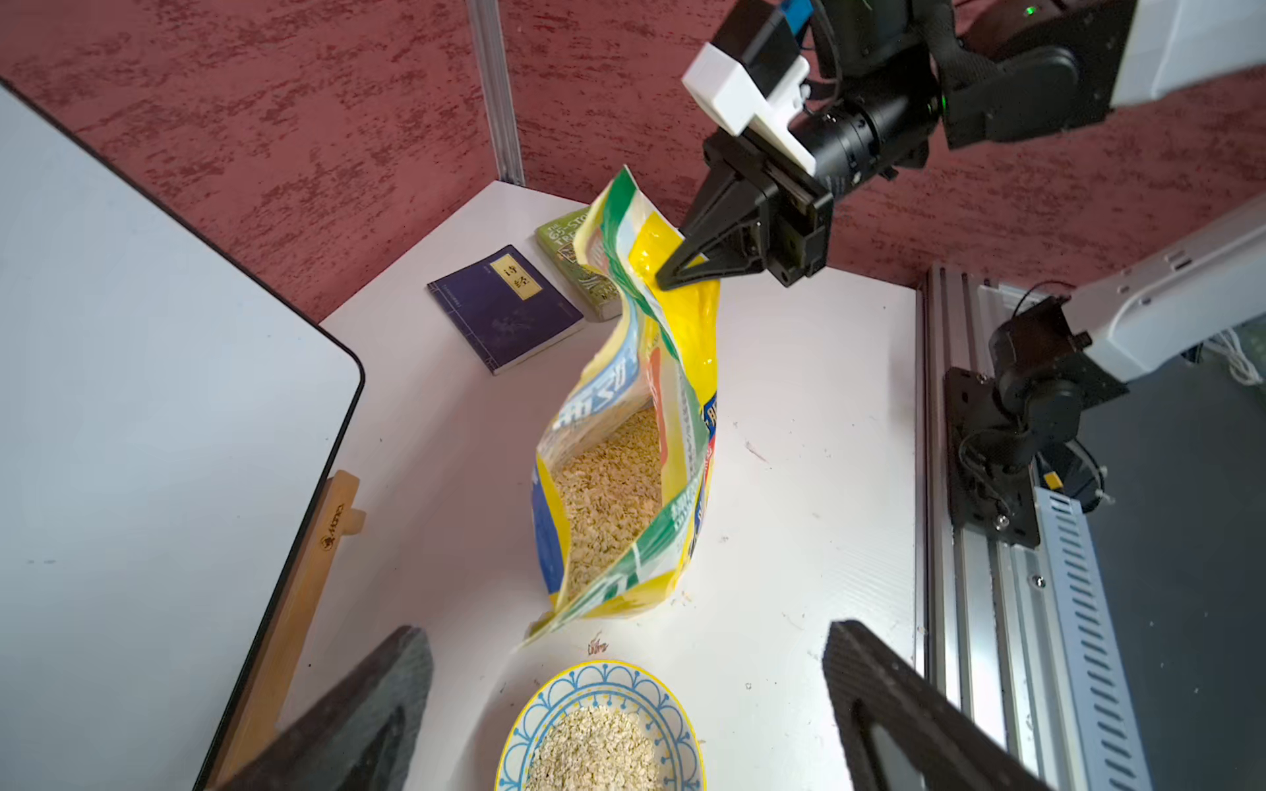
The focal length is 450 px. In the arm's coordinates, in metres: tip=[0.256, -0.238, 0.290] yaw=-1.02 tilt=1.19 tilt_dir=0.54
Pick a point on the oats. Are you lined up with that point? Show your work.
Oats: pixel (597, 748)
Going straight down, the gripper lands at: (624, 750)
Error right in the image ≈ -0.017 m
Error up in the image ≈ 0.001 m
Image right, in the arm's axes = (cos(yaw), sin(yaw)) = (cos(-1.02), sin(-1.02)) = (0.523, -0.852)
Image up, in the arm's axes = (-sin(yaw), cos(yaw)) = (0.852, 0.523)
Move = error right × image right + error up × image up = -0.017 × (0.523, -0.852) + 0.001 × (0.852, 0.523) = (-0.008, 0.015) m
Target = tip + move = (0.256, -0.238) + (-0.008, 0.015) = (0.248, -0.223) m
Length of the move = √((-0.008)² + 0.015²) = 0.017 m
Lined up (within 0.02 m)? 0.017 < 0.02, so yes
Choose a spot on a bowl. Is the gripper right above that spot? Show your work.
Bowl: pixel (547, 697)
Going straight down, the gripper lands at: (624, 750)
Error right in the image ≈ -0.049 m
Error up in the image ≈ 0.025 m
Image right, in the arm's axes = (cos(yaw), sin(yaw)) = (cos(-1.02), sin(-1.02)) = (0.523, -0.852)
Image up, in the arm's axes = (-sin(yaw), cos(yaw)) = (0.852, 0.523)
Move = error right × image right + error up × image up = -0.049 × (0.523, -0.852) + 0.025 × (0.852, 0.523) = (-0.004, 0.055) m
Target = tip + move = (0.256, -0.238) + (-0.004, 0.055) = (0.252, -0.183) m
Length of the move = √((-0.004)² + 0.055²) = 0.055 m
Lined up (within 0.02 m)? 0.055 ≥ 0.02, so no
